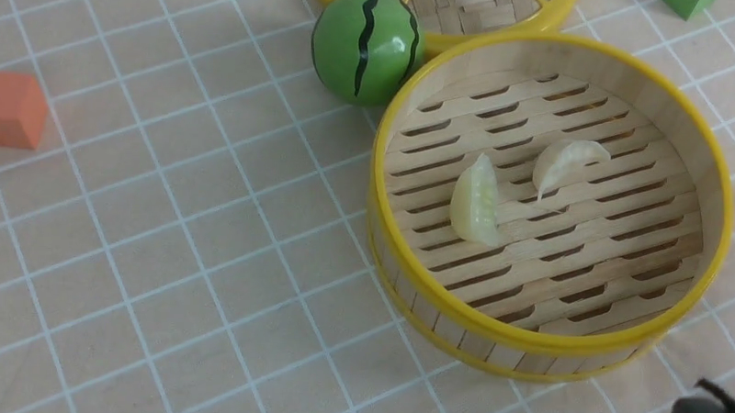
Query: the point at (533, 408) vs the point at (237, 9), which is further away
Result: point at (237, 9)
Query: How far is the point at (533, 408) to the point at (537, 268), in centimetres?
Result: 8.7
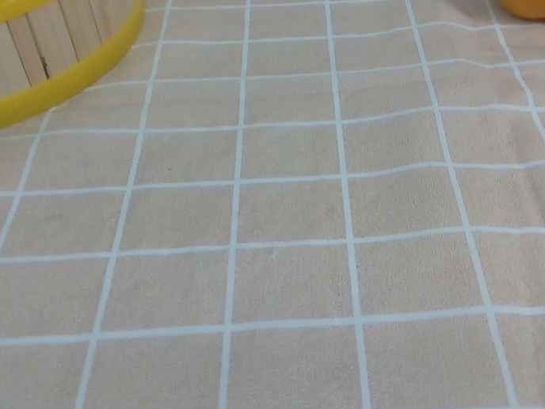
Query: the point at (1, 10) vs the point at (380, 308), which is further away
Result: point at (1, 10)
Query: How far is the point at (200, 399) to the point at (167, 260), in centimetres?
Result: 6.7
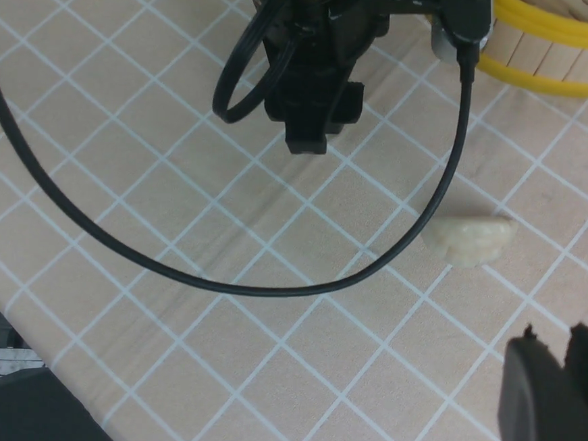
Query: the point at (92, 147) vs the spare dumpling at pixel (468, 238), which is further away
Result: point at (92, 147)
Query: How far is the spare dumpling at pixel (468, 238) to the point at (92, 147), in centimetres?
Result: 26.1
